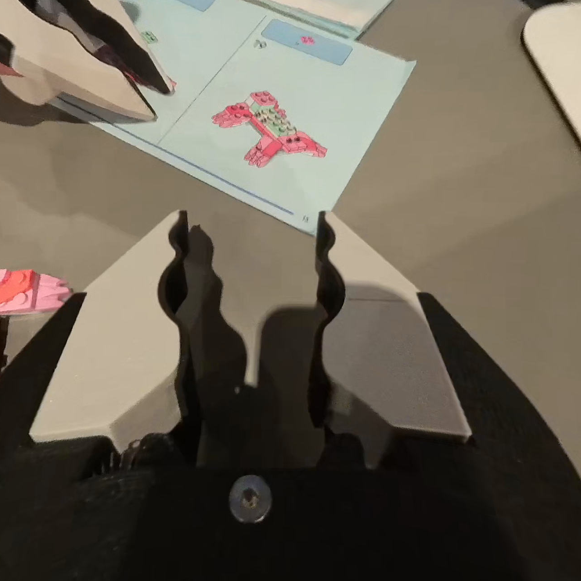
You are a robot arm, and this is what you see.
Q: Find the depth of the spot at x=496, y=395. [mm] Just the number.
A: 75
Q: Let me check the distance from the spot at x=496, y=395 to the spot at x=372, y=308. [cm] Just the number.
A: 2.9
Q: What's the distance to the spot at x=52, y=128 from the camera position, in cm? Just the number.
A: 17.4
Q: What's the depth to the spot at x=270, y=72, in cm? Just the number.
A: 19.3
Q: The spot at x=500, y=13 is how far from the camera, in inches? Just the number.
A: 8.5
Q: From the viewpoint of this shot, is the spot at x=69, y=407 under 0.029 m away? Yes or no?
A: no
